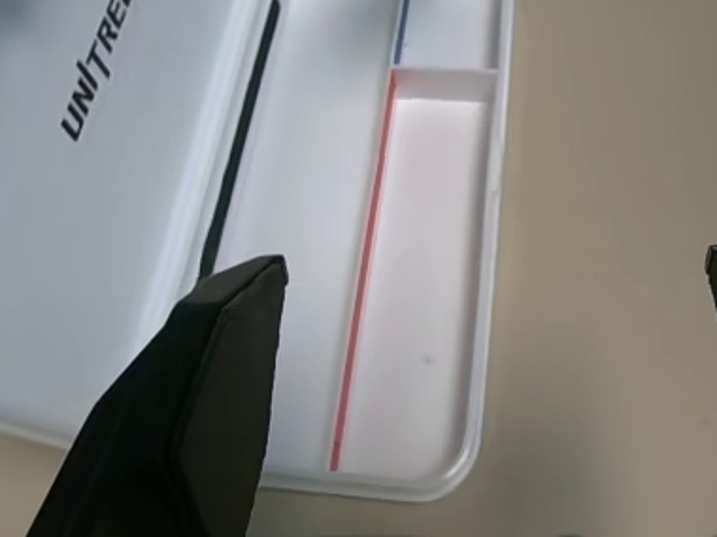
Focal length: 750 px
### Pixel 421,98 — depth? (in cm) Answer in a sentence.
The distance from the camera to pixel 421,98 is 25.3 cm.

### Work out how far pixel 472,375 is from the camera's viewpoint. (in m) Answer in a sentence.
The camera is separated from pixel 472,375 by 0.211 m.

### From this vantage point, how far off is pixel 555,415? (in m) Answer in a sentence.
Pixel 555,415 sits 0.206 m from the camera.

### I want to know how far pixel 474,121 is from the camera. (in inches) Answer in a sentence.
From where the picture was taken, pixel 474,121 is about 9.8 in away.

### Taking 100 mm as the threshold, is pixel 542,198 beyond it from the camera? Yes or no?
Yes.

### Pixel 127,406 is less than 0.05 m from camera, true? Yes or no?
No.

